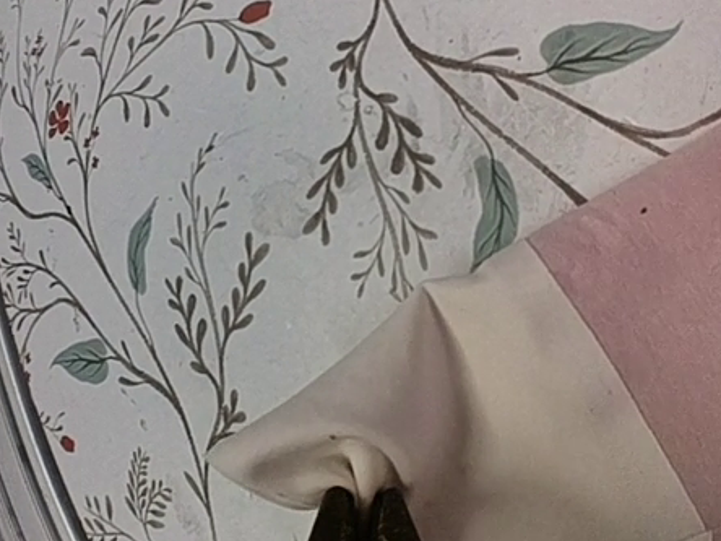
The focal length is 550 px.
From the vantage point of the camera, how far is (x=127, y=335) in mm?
159

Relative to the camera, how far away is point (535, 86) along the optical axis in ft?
0.365

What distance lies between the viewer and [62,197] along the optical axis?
0.590 ft

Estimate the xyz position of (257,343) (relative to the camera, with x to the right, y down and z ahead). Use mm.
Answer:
(-26, 19, 138)

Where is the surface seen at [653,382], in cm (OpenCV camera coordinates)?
(5.1, 2.0, 8.6)

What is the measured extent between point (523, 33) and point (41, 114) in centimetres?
18.6

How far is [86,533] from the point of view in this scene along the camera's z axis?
0.164 meters

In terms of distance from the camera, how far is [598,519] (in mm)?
87

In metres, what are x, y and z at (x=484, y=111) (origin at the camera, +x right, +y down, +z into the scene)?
(0.027, -0.035, 0.116)

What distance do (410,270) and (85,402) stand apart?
121 mm

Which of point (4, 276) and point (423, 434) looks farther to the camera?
point (4, 276)

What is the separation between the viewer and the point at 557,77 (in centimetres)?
10.9

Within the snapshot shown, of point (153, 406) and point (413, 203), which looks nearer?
point (413, 203)

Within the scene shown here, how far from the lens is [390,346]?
10.1 cm

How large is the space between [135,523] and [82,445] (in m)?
0.034

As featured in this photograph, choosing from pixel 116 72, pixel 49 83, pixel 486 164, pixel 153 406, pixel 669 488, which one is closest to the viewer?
pixel 669 488

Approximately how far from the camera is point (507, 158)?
11.3 centimetres

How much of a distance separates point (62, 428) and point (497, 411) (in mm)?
153

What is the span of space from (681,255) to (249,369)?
0.337 ft

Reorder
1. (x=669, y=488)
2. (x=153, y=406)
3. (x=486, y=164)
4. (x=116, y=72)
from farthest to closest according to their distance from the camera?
1. (x=116, y=72)
2. (x=153, y=406)
3. (x=486, y=164)
4. (x=669, y=488)

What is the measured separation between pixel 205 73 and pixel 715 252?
0.462 ft

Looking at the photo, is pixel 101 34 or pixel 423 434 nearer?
pixel 423 434

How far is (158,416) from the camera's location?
15.1cm
